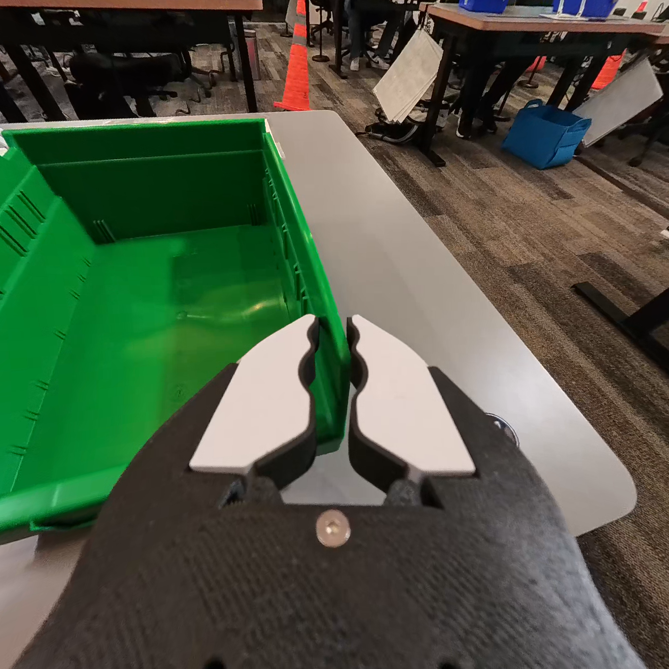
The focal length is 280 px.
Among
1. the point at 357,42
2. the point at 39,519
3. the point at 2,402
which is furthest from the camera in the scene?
the point at 357,42

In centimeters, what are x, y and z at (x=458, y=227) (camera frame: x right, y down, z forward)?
(70.5, -60.6, 159.2)

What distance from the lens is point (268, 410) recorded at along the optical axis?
0.079 m

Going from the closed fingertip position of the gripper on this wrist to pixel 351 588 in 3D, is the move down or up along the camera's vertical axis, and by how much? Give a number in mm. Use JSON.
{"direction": "down", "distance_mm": 46}

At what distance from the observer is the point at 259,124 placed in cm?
26.6

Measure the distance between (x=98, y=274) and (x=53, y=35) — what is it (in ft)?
5.802

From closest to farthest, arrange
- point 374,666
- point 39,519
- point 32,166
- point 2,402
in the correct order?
point 374,666 < point 39,519 < point 2,402 < point 32,166

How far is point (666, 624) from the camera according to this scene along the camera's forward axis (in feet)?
2.171

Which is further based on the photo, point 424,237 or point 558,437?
point 424,237

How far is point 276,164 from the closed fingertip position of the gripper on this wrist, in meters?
0.148

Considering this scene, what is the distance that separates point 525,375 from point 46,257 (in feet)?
1.326

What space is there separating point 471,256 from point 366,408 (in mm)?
1582

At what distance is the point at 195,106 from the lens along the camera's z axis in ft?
8.610

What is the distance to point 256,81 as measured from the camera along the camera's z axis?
3209 mm

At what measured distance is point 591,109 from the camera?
2072 millimetres

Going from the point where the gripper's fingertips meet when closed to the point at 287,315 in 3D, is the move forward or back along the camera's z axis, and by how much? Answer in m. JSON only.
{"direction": "forward", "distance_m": 0.107}

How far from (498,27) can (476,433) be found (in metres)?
2.204

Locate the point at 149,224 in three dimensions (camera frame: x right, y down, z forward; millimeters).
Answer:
(-201, -119, 304)

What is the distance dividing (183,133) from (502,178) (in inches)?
92.25

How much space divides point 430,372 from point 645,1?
579.8 cm

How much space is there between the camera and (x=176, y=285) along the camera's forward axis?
0.888ft

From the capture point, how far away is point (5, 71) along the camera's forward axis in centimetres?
263.3

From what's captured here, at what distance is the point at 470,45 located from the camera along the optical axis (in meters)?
1.678

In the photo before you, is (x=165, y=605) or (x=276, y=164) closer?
(x=165, y=605)

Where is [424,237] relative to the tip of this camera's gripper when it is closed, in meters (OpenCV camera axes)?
(0.109, -0.111, 0.194)

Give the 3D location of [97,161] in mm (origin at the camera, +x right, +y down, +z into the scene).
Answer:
(-215, -157, 254)

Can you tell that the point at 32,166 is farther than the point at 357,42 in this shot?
No
